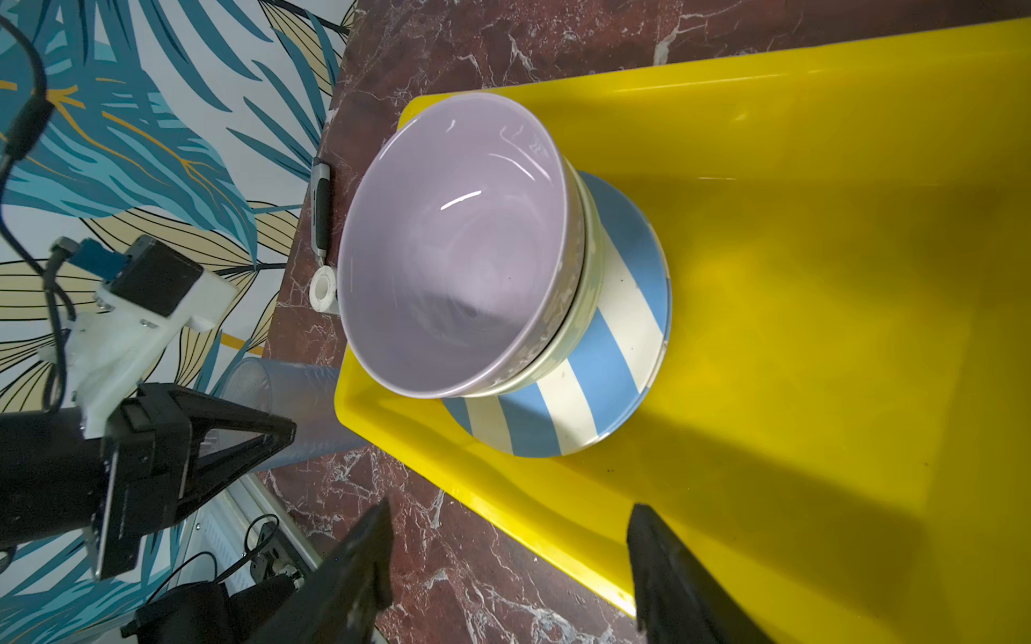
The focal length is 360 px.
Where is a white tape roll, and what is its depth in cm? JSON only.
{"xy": [324, 283], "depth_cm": 44.7}
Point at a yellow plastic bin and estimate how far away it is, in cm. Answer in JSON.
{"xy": [825, 441], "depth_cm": 20.4}
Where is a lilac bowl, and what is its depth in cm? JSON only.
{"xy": [459, 262], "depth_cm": 24.7}
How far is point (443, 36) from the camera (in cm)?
42.0
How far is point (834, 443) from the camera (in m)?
0.202
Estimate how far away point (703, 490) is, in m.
0.231
